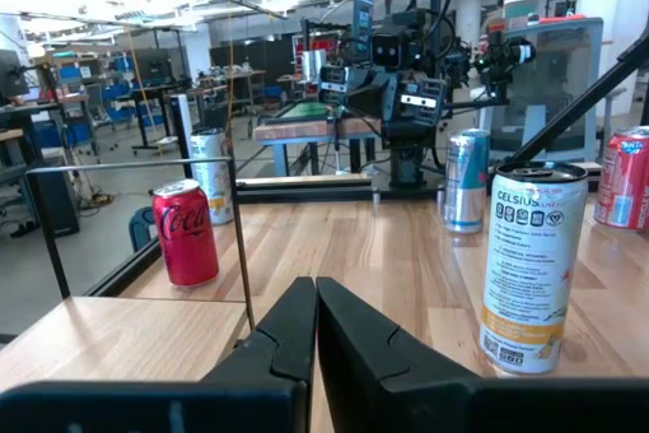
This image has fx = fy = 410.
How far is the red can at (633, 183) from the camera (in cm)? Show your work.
Real size ≈ 12.2 cm
Endpoints: (627, 227), (643, 126)
Apparent size = sqrt((643 - 627)^2 + (227 - 126)^2) = 102 px
Depth = focal length * real size / apparent size = 410 * 12.2 / 102 = 49.0 cm
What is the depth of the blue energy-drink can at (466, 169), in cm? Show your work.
Real size ≈ 14.2 cm
Endpoints: (462, 232), (469, 128)
Apparent size = sqrt((469 - 462)^2 + (232 - 128)^2) = 104 px
Depth = focal length * real size / apparent size = 410 * 14.2 / 104 = 56.0 cm
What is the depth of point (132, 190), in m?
4.412
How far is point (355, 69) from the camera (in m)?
0.552
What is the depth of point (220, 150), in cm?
67.3
